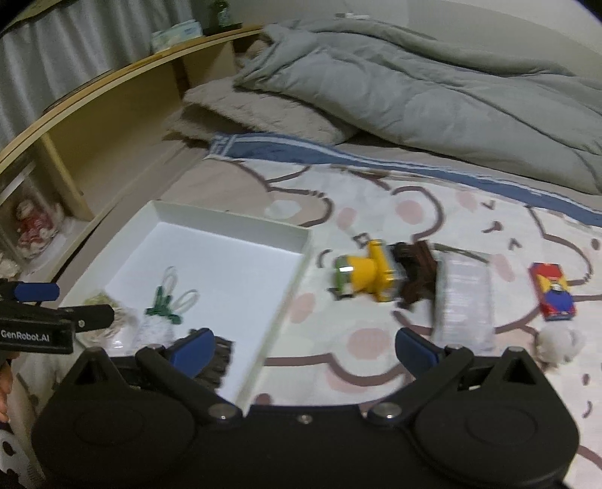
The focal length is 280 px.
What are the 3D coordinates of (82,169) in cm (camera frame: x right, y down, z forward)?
(-69.7, -28.8, 62.7)

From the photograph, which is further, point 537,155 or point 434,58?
point 434,58

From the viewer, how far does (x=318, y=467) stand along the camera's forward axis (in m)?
0.041

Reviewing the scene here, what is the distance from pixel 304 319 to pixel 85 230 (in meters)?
0.555

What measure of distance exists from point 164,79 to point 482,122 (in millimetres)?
1051

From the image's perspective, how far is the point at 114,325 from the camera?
0.326 m

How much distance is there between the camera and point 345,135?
65.1 cm

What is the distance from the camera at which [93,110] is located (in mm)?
587

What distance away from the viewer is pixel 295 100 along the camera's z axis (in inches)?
22.99

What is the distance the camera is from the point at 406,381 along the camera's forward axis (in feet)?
0.860

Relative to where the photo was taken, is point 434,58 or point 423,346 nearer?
point 423,346

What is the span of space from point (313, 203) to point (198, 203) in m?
0.223

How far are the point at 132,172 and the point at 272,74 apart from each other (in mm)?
450

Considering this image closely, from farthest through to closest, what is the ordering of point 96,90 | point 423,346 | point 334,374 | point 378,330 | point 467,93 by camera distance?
point 467,93 > point 96,90 > point 378,330 > point 334,374 > point 423,346

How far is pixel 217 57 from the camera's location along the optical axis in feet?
2.558

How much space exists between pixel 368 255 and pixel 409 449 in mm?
356

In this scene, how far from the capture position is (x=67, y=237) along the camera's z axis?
1.610 ft

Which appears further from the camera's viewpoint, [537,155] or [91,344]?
[537,155]

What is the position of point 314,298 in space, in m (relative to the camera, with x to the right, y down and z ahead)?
(0.009, 0.047, 0.359)

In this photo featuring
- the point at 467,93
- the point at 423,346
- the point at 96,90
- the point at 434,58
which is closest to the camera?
the point at 423,346

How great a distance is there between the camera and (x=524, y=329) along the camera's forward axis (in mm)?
269

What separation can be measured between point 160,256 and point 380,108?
1.766ft

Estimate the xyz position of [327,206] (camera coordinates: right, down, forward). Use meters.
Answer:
(0.033, -0.093, 0.465)
